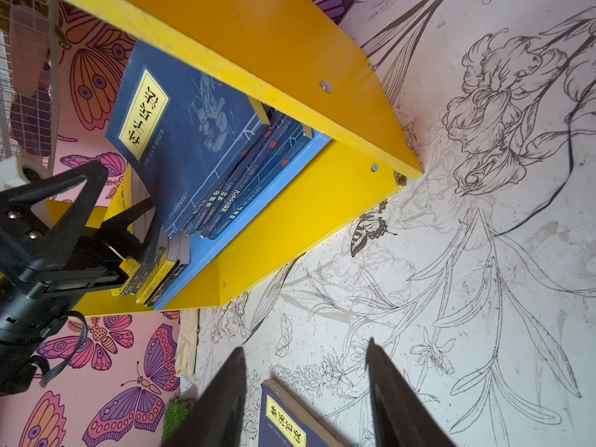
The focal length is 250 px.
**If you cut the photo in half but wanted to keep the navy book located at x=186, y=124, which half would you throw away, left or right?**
Right.

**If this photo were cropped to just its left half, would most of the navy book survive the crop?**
Yes.

